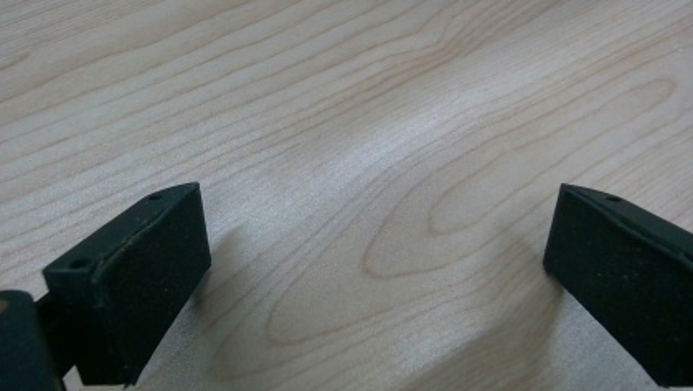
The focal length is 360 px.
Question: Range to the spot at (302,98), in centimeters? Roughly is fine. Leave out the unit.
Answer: 12

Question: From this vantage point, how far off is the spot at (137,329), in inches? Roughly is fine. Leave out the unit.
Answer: 2

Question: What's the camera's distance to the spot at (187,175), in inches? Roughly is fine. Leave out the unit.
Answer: 4

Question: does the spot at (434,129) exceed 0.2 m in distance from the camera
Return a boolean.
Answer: False

